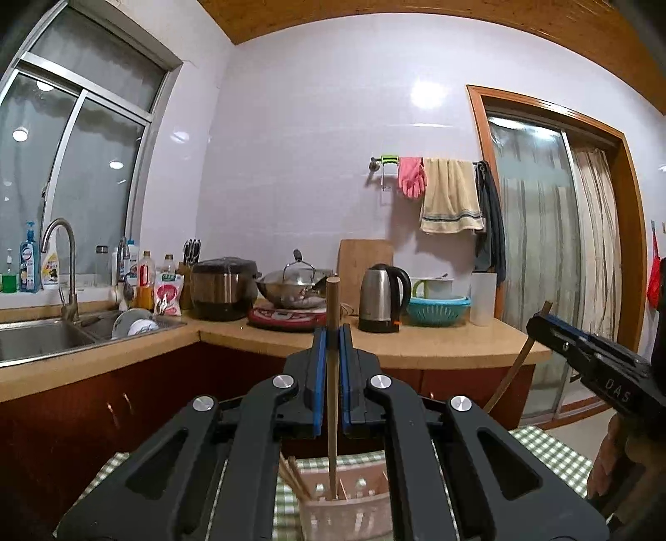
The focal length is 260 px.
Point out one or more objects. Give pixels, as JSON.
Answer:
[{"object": "pink perforated utensil basket", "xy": [346, 516]}, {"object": "green checked tablecloth", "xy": [554, 454]}]

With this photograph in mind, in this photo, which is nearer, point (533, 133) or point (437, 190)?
point (437, 190)

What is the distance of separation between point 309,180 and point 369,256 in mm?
514

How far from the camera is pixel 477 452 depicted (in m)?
0.046

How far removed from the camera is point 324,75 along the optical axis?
1280 millimetres

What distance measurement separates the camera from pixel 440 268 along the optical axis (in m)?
1.146

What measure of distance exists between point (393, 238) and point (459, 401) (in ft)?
3.857

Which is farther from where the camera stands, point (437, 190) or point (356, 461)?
point (437, 190)

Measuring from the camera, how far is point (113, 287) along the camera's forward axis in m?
0.835

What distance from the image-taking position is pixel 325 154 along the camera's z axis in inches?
50.24

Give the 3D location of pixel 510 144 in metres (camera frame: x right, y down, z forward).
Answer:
(1.170, -0.826, 1.249)

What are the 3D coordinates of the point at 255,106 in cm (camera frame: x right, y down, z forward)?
(-51.2, -106.9, 138.6)

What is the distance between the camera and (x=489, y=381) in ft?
1.892

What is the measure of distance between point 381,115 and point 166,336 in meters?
1.417

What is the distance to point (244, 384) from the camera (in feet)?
2.454

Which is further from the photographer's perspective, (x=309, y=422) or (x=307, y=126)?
(x=307, y=126)

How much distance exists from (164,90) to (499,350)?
2104 mm

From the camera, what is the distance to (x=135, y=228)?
1.053m
